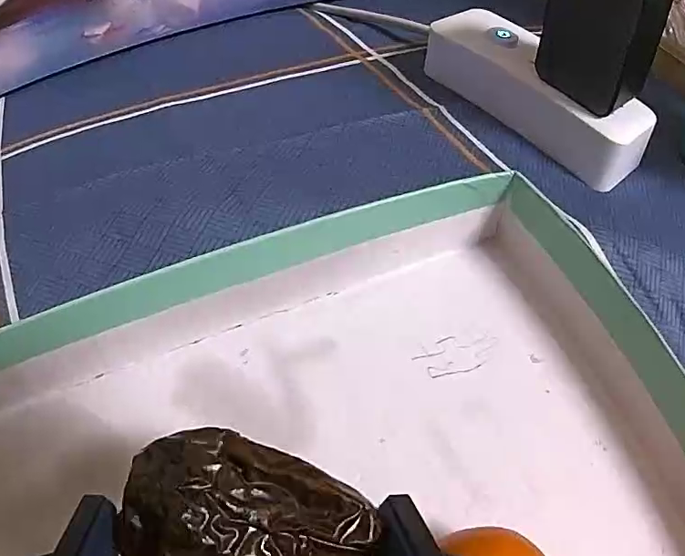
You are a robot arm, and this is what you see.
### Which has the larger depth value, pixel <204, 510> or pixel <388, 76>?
pixel <388, 76>

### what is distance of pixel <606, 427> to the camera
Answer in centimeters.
15.6 cm

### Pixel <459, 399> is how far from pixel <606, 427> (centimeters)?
4.9 cm

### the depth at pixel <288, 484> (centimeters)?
10.4 cm

